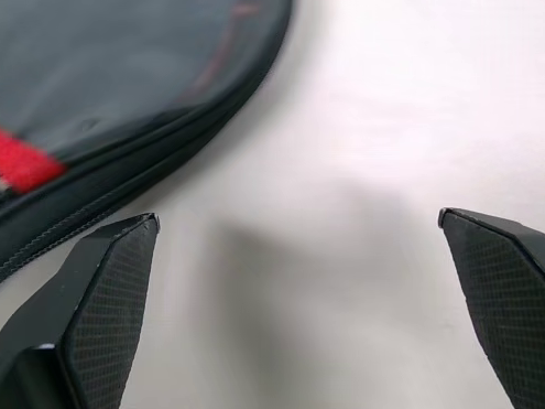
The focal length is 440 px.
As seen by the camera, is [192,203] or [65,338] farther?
[192,203]

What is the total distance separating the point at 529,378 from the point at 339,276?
57 millimetres

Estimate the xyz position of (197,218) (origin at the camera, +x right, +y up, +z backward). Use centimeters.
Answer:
(-2.2, -0.4, -12.7)

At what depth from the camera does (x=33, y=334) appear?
2.32 inches

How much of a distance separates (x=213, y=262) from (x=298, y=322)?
1.13 inches

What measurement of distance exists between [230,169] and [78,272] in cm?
7.2

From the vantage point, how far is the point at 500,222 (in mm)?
90

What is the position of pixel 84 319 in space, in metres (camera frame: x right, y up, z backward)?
(-0.028, -0.017, -0.064)

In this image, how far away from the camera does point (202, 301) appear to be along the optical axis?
0.386 feet

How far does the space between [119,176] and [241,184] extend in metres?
0.037

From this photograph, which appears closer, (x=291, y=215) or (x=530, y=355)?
(x=530, y=355)

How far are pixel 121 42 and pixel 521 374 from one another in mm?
143

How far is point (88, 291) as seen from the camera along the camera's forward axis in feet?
0.218

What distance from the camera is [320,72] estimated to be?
0.155 meters

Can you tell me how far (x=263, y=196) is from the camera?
0.134 m

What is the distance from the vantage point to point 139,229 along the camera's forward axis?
0.297 ft

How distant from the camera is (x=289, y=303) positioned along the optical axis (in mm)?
122

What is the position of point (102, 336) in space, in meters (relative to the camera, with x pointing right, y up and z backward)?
(-0.028, -0.021, -0.070)

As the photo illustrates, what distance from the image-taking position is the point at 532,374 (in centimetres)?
7.4

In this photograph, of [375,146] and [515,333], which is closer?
[515,333]
